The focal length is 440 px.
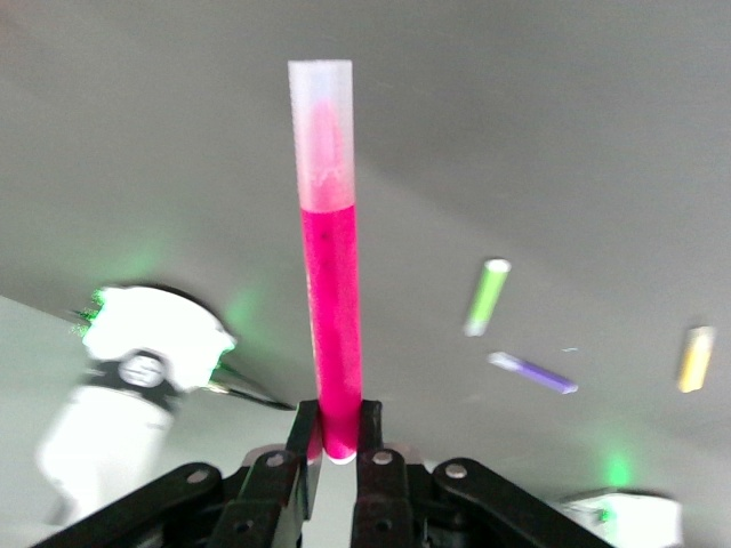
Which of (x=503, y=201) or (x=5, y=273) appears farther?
(x=5, y=273)

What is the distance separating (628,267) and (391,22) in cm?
31.4

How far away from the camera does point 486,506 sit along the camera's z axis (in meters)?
0.097

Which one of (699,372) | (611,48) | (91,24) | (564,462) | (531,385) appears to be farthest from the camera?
(564,462)

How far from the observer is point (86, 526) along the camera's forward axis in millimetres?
93

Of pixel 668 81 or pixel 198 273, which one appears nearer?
pixel 668 81

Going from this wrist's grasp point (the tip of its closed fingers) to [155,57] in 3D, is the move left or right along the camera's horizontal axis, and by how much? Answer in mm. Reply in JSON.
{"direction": "left", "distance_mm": 154}

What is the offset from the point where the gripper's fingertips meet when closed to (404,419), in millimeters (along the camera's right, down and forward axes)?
(76, 196, 646)

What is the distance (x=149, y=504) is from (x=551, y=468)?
0.947m

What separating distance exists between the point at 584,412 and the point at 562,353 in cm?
17.9

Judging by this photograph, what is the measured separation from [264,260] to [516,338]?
320mm

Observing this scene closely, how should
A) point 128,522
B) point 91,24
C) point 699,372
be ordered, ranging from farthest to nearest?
point 699,372 → point 91,24 → point 128,522

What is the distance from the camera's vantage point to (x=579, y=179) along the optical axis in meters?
0.357

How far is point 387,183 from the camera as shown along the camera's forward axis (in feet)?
1.293

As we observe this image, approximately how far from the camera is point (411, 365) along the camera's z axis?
646 millimetres

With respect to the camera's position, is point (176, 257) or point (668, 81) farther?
point (176, 257)

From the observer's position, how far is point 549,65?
0.293m

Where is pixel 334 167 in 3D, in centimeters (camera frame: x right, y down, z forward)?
(-0.9, -2.9, 11.4)

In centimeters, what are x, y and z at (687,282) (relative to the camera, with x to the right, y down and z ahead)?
(30.8, 0.4, 42.5)

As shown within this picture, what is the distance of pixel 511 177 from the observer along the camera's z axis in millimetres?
368

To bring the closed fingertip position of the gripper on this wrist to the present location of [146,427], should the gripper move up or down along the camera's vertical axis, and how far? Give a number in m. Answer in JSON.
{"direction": "down", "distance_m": 0.119}

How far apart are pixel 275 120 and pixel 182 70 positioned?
7.9 cm

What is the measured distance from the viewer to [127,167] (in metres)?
0.435

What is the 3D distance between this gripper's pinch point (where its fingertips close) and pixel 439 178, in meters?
0.272

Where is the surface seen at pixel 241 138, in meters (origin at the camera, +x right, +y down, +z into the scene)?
(-0.111, -0.122, 0.384)

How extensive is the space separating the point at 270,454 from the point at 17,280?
29.00 inches

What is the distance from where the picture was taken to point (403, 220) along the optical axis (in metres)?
0.427
